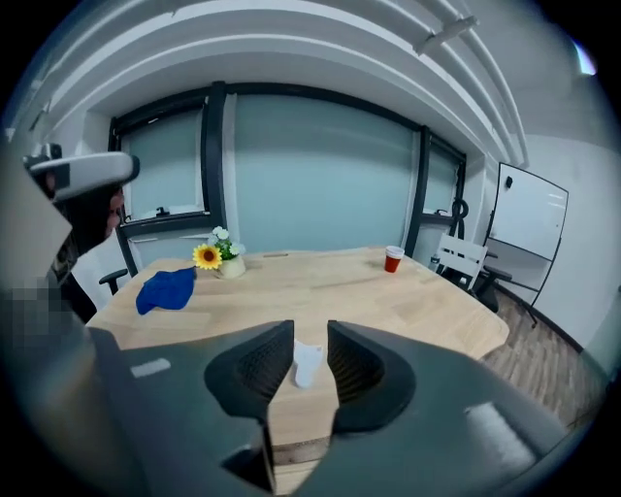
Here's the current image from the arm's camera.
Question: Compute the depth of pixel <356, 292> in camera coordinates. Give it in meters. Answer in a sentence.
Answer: Pixel <356, 292> appears at a camera distance of 0.450m.

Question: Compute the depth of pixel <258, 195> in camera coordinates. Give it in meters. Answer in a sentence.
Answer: Pixel <258, 195> appears at a camera distance of 0.930m.

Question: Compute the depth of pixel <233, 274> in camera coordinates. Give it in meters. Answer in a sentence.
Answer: Pixel <233, 274> appears at a camera distance of 0.492m.

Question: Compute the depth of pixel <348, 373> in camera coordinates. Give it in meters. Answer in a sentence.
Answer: Pixel <348, 373> appears at a camera distance of 0.084m.

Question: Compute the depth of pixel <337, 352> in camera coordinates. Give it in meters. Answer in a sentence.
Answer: Pixel <337, 352> appears at a camera distance of 0.098m.

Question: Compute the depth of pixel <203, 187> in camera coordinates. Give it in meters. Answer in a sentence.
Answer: Pixel <203, 187> appears at a camera distance of 0.751m.

